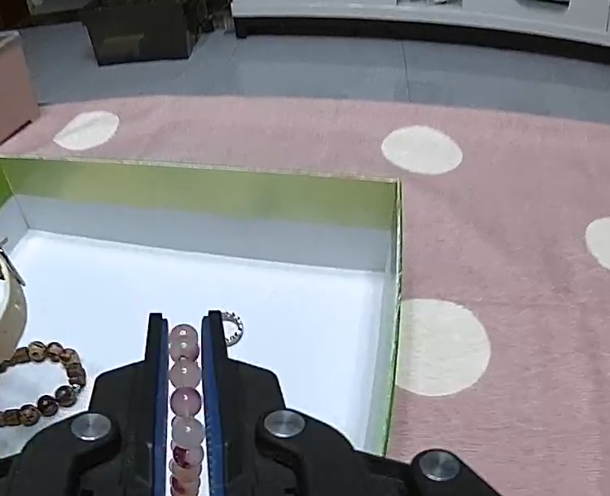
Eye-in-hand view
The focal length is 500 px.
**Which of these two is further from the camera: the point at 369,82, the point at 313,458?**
The point at 369,82

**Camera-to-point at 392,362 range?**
Around 19.2 cm

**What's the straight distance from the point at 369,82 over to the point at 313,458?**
Around 152.4 cm

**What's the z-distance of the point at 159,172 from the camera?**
Around 29.2 cm

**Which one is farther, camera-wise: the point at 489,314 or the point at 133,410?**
The point at 489,314

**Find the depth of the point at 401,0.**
Around 160.6 cm

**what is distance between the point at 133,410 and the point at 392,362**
Around 13.0 cm

